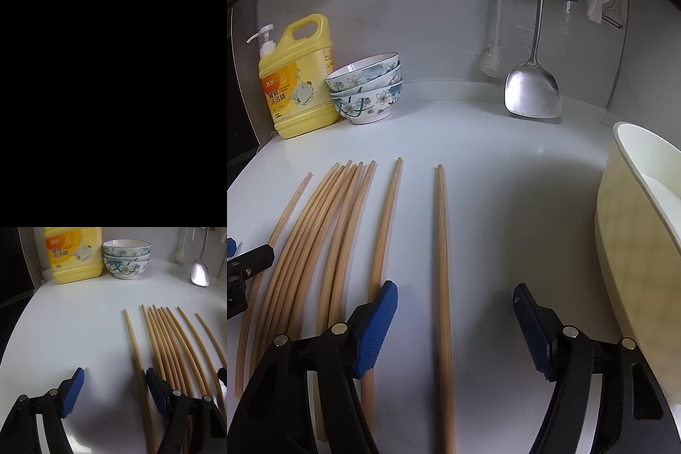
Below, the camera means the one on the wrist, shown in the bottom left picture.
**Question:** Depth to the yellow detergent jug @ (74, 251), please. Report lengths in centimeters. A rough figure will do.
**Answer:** 19

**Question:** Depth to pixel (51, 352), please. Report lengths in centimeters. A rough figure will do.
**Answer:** 14

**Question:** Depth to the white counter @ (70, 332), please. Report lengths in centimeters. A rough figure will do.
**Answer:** 16

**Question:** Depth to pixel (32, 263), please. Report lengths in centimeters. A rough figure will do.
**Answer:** 21

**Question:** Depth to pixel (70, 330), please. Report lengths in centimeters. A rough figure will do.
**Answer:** 16

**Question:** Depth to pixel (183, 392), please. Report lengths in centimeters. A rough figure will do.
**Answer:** 10

